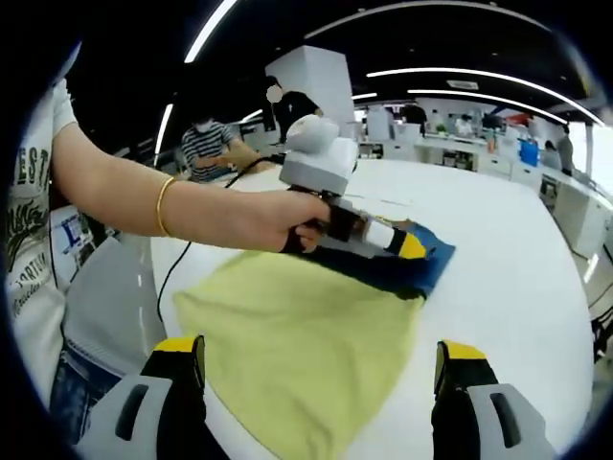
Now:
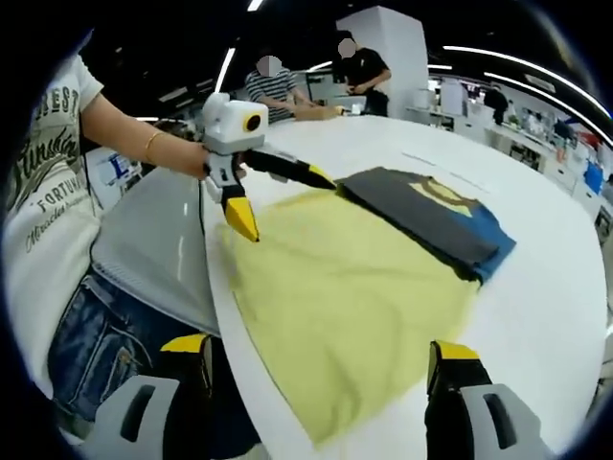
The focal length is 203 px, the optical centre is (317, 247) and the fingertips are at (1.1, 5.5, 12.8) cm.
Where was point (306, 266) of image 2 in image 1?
[254, 324]
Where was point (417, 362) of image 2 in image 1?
[376, 390]
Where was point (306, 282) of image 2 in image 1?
[258, 338]
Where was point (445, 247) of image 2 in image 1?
[383, 274]
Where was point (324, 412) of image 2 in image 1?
[302, 449]
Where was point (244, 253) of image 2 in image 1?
[198, 320]
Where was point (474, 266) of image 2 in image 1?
[415, 284]
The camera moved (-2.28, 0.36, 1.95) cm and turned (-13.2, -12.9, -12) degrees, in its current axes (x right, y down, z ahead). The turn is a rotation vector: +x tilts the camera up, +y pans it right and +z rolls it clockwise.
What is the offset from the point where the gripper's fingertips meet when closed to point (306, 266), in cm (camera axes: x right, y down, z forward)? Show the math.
Match in image 1: (254, 324)
Lens distortion: too large to triangulate
Depth by eye ≈ 25.4 cm
Right of the camera = (x − centre x) × depth / focal length = (306 − 317) × 25.4 / 203 = -1.4 cm
Down from the camera = (y − centre y) × depth / focal length = (266 − 247) × 25.4 / 203 = 2.4 cm
Offset = (right, down, depth) − fingertips = (-1.4, 2.4, 25.4) − (1.1, 5.5, 12.8) = (-2.5, -3.1, 12.6) cm
Would the fingertips close on that exact spot? no
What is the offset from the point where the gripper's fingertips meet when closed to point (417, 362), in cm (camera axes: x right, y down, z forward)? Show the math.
Match in image 1: (376, 390)
Lens distortion: too large to triangulate
Depth by eye ≈ 14.7 cm
Right of the camera ≈ 9.1 cm
Down from the camera ≈ 10.5 cm
Offset = (right, down, depth) − fingertips = (9.1, 10.5, 14.7) − (1.1, 5.5, 12.8) = (8.0, 5.0, 1.9) cm
Would the fingertips close on that exact spot? no
